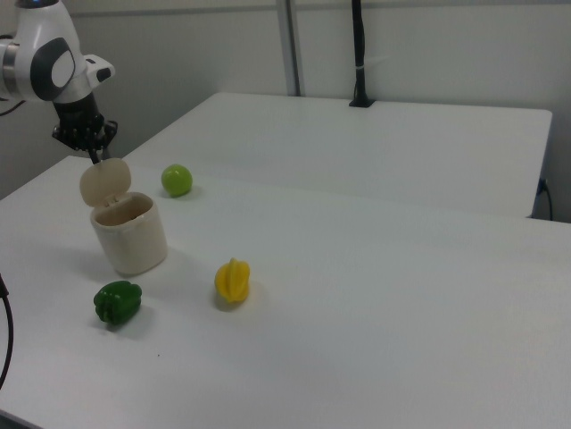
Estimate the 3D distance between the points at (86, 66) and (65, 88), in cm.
5.7
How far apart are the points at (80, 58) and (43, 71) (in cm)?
13.2
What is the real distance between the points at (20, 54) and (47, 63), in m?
0.042
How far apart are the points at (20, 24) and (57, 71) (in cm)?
9.0
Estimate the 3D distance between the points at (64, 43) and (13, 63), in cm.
9.5
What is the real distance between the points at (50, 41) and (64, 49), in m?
0.024
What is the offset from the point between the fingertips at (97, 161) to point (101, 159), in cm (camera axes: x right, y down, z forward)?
1.2, -0.3, -1.2
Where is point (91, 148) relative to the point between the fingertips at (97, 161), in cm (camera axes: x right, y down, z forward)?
-0.2, -2.3, -3.1
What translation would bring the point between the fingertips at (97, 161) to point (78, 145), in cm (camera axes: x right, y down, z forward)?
-2.3, -2.9, -4.6
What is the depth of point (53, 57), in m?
0.866
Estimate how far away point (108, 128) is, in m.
1.092
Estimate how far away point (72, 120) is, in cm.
103.0
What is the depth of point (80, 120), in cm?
103.4
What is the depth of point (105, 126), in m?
1.088
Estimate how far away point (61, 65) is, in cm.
88.4
